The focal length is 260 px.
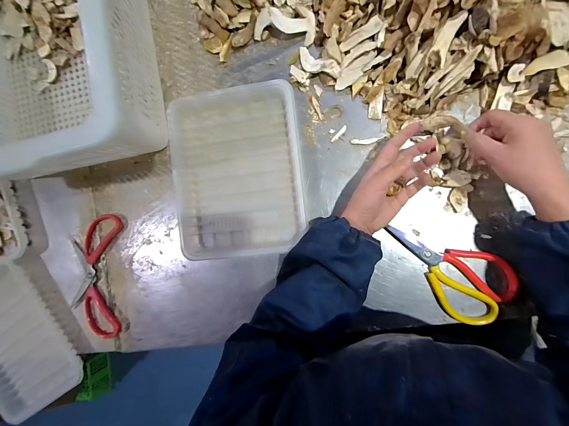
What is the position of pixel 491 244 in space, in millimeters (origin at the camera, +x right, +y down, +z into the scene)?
(298, 45, 375)

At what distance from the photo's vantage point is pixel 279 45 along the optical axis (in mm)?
423

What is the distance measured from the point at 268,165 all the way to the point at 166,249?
236 millimetres

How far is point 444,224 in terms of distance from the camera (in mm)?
387

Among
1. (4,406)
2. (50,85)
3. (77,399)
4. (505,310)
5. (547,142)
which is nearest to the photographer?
(547,142)

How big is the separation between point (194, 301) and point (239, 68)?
0.407m

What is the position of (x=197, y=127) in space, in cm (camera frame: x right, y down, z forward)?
(-14.7, -14.6, 44.2)

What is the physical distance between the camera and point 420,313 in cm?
39.7

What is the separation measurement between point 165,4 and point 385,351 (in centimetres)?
61.5

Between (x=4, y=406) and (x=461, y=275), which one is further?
(x=4, y=406)

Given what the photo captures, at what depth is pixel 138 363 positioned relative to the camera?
1.475 meters

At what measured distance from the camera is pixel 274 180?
42.6cm

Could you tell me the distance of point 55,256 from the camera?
50.5 centimetres

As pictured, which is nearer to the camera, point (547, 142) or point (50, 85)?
point (547, 142)

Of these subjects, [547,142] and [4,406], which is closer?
[547,142]

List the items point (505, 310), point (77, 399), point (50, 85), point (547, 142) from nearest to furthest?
point (547, 142) → point (505, 310) → point (50, 85) → point (77, 399)

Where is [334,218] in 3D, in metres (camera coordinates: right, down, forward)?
(0.069, 0.007, 0.360)

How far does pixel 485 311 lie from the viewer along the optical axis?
374 mm

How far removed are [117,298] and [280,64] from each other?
510 mm

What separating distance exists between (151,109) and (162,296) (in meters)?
0.317

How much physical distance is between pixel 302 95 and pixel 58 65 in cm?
42.5

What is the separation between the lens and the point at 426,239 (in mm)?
391

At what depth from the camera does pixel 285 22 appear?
1.326ft
